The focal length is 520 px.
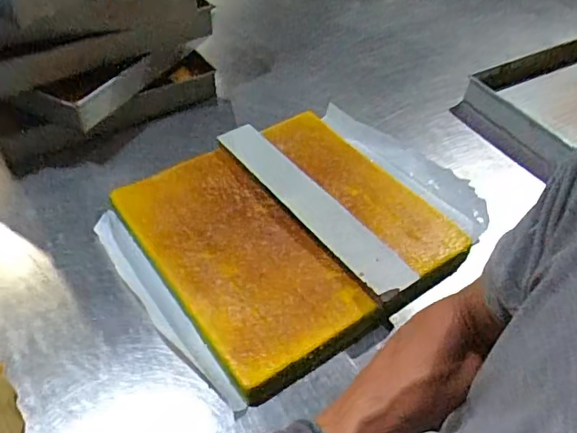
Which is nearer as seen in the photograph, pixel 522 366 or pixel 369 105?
pixel 522 366

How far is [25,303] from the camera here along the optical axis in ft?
2.479

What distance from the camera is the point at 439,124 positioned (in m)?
1.123

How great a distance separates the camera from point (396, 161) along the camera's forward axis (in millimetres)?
1008

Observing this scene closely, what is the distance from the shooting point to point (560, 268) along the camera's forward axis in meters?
0.309

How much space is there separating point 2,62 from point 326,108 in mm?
615

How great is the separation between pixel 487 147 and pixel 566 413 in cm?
87.3

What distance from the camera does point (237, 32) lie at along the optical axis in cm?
126.0

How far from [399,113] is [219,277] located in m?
0.608

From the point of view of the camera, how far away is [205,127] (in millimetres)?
1092

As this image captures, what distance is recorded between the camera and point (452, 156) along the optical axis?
1.049 m

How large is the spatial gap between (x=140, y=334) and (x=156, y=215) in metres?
0.200

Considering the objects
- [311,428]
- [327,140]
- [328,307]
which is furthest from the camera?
[327,140]

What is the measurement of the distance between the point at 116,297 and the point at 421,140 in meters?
0.683

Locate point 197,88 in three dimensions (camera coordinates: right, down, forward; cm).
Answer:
(-19.2, -27.1, 109.4)

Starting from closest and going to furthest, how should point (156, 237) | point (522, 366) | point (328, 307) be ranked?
point (522, 366) < point (328, 307) < point (156, 237)

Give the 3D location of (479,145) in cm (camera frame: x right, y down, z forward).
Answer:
(39.2, -14.7, 106.2)

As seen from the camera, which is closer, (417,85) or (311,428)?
(311,428)

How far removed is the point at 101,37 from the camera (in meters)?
0.930

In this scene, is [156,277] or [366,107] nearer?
[156,277]

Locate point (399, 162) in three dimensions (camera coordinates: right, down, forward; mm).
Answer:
(218, -106, 1009)

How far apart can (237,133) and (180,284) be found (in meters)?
0.341

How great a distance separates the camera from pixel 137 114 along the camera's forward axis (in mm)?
1038
